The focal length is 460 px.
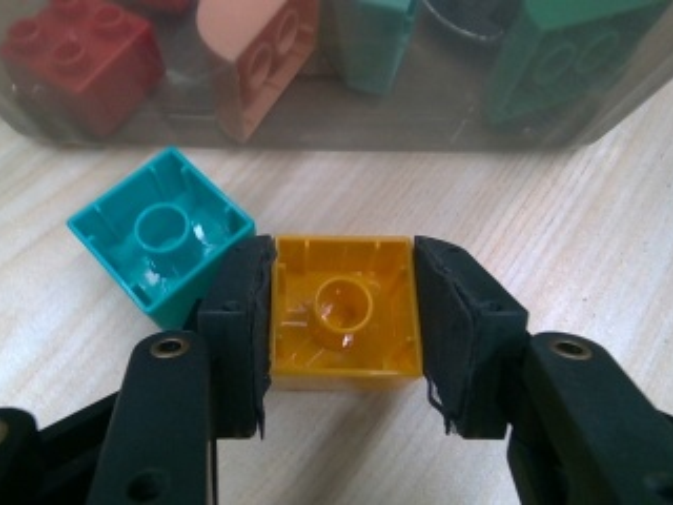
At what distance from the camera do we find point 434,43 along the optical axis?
0.347 feet

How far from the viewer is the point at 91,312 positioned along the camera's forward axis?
117mm

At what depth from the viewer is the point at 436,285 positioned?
0.085 metres

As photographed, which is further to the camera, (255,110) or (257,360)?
(255,110)

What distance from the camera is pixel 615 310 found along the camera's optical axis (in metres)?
0.129

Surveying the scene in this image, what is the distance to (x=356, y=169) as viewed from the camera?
14.2 cm

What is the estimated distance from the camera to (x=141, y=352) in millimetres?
64

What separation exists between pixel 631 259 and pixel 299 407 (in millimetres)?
103

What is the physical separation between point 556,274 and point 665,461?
0.088m

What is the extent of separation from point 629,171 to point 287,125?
0.109 m

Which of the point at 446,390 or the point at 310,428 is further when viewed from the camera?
the point at 310,428

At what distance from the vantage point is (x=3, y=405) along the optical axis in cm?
10.6

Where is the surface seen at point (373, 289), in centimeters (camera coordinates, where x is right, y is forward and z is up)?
(0.8, 9.9, -0.8)

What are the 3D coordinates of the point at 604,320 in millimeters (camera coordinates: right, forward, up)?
(72, 127, -18)

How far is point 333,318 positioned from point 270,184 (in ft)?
0.188

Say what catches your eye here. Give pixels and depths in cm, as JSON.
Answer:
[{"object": "orange brick", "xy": [343, 310], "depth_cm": 9.5}, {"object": "teal brick", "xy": [158, 230], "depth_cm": 11.0}]

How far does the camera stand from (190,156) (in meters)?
0.140

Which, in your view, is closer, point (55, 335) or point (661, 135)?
point (55, 335)
